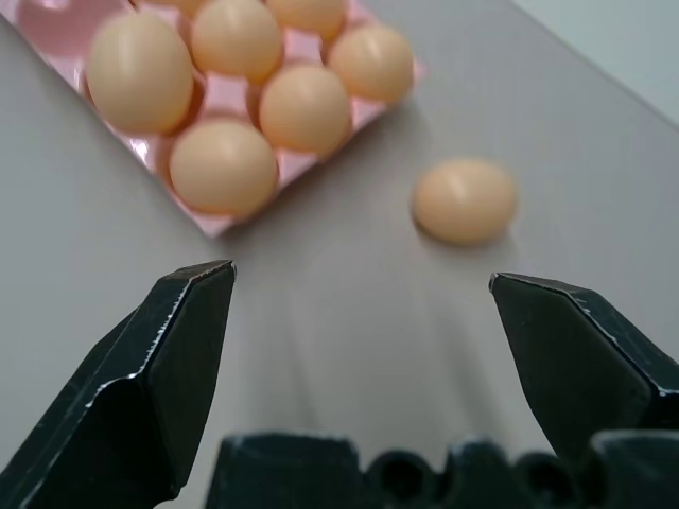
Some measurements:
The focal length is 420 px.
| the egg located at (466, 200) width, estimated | 4.6 centimeters |
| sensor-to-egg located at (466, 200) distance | 18.1 centimeters |
